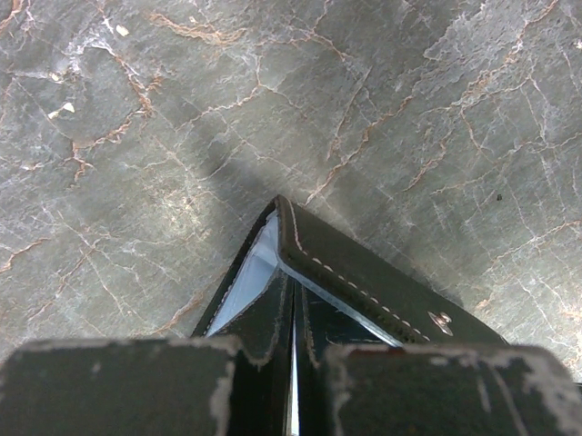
Give the depth of the surface at x=203, y=114 relative to the camera.
(A) 3 inches
(B) 1 inch
(C) 5 inches
(D) 2 inches
(C) 5 inches
Please give distance of the surface at x=81, y=190 from the surface at x=265, y=215.
(A) 4 inches
(B) 3 inches
(B) 3 inches
depth from camera for the surface at x=185, y=231
I need it in inches. No need to be exact.
6 inches
depth from camera for the surface at x=265, y=215
(A) 6 inches
(B) 12 inches
(A) 6 inches
From where this photo was taken, how far away is the surface at x=81, y=190?
(A) 8 inches
(B) 6 inches
(B) 6 inches
